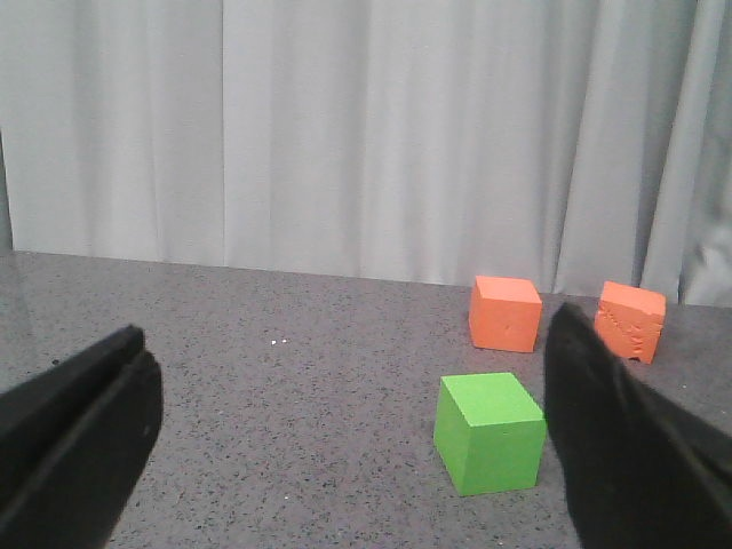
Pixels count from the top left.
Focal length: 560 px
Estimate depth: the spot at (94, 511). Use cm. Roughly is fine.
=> Approx. 8 centimetres.
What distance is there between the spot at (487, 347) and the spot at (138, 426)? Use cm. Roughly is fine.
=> Approx. 55 centimetres.
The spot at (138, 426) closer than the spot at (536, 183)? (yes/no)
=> Yes.
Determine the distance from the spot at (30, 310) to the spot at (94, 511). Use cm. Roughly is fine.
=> Approx. 64 centimetres.
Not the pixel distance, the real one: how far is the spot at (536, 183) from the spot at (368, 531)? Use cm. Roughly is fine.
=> Approx. 48 centimetres.
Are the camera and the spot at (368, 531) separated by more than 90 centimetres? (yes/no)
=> No.
